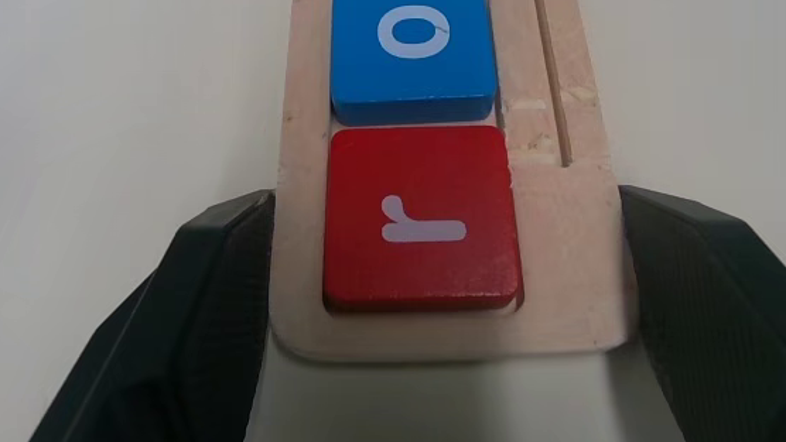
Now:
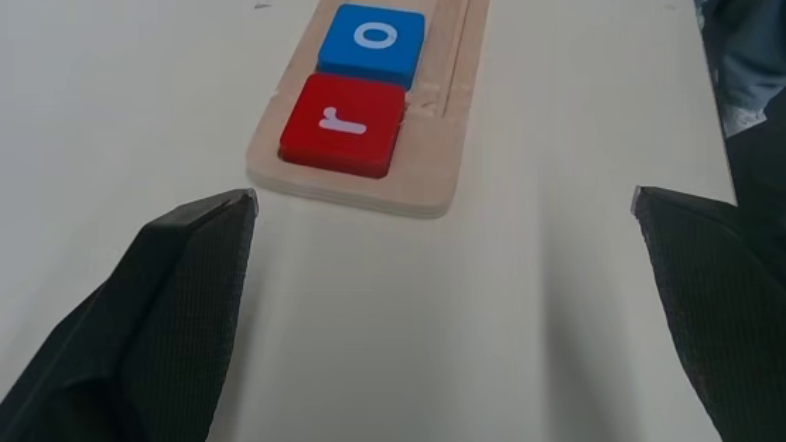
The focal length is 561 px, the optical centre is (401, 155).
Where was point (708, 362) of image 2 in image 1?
on the gripper
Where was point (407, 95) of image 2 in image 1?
moved
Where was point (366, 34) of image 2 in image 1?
moved
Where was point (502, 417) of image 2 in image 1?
out of view
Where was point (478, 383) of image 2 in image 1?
out of view
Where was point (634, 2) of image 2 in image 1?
out of view
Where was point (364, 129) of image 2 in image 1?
moved
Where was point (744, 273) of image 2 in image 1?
on the gripper
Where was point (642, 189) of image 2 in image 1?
on the gripper
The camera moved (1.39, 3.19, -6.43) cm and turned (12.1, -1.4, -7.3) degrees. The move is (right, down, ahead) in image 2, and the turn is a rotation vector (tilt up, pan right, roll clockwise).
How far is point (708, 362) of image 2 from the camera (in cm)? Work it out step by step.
Same point in image 1: it moves with the camera, so can't triangulate
Depth by eye ~ 8.1 cm
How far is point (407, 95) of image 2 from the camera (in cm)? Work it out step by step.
Same point in image 1: it moved, so can't triangulate
Depth by eye ~ 17.3 cm
